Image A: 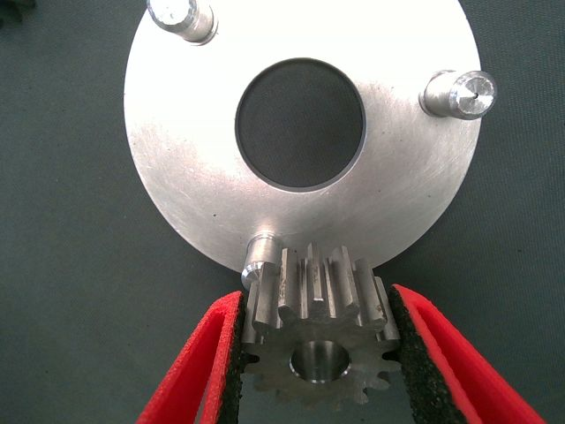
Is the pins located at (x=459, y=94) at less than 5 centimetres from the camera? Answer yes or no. No.
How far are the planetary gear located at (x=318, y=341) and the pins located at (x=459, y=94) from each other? About 8.1 centimetres.
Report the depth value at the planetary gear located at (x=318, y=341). About 8.7 centimetres.
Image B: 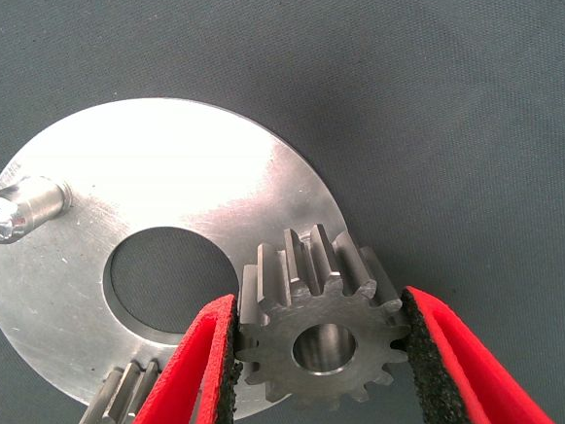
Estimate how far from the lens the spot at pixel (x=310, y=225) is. About 13.2 centimetres.
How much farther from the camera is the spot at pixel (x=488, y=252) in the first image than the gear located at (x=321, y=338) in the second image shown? 5.6 centimetres.
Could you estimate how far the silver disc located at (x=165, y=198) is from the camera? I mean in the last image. About 12.7 centimetres.
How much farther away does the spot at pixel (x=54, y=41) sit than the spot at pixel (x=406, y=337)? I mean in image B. About 2.8 centimetres.
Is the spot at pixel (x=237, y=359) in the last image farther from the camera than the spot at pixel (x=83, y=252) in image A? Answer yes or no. No.
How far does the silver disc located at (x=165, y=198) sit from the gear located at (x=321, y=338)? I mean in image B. About 7.0 centimetres.
